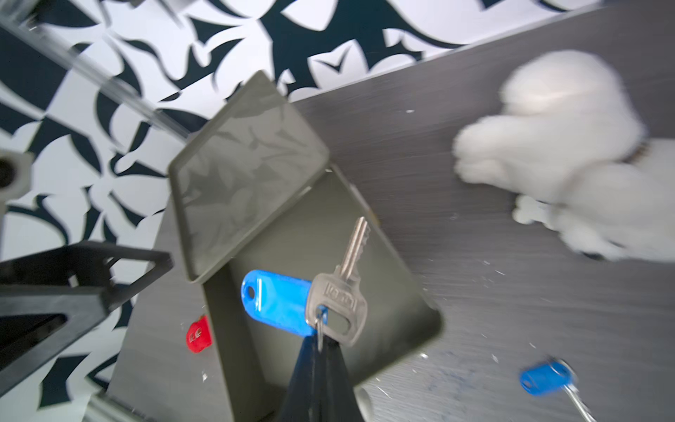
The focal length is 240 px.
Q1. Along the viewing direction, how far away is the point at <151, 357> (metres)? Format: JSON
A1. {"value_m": 0.559}

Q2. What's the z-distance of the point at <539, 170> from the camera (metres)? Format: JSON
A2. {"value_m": 0.254}

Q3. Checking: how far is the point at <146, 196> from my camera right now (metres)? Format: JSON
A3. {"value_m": 0.741}

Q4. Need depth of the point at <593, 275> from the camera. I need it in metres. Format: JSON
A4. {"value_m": 0.272}

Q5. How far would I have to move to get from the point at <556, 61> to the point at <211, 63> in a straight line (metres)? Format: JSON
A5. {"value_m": 0.654}

